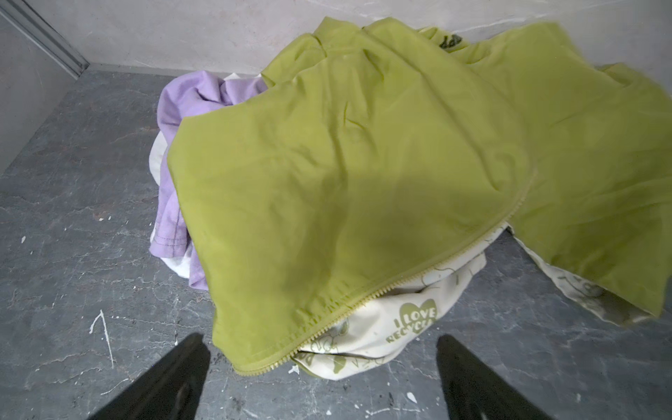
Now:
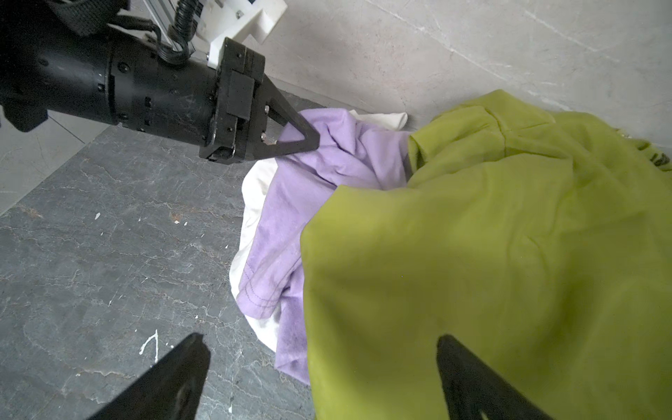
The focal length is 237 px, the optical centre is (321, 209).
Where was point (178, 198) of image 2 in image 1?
[98, 199]
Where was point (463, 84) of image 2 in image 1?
[315, 24]
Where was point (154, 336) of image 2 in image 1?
[100, 315]
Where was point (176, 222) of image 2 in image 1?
[101, 219]
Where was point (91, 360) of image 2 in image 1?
[47, 354]
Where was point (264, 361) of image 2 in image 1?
[198, 299]
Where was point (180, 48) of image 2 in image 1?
moved
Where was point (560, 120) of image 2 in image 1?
[372, 28]
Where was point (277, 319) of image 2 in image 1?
[190, 254]
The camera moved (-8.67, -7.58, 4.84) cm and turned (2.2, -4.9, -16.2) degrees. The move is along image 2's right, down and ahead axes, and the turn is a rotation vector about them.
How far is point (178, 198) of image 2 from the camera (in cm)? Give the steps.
Same point in image 1: (98, 199)
Lens distortion: small
Without the rotation = (98, 199) rotated by (-2.2, 4.9, 16.2) degrees = (144, 154)
Disparity in y = 154 − 198 = -44 px
Pixels from centre = 154 − 209 = -55 px
Depth = (focal length × move down − pixels from centre × move ahead) / disparity = (237 × (-7.58) − (-55) × 4.84) / (-44) = (-1796.46 − (-266.2)) / (-44) = -1530.26 / (-44) = 34.8 cm
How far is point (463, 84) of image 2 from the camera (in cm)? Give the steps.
Same point in image 1: (315, 24)
Lens distortion: small, but non-square pixels can throw off triangulation
Depth by eye ≈ 28.8 cm
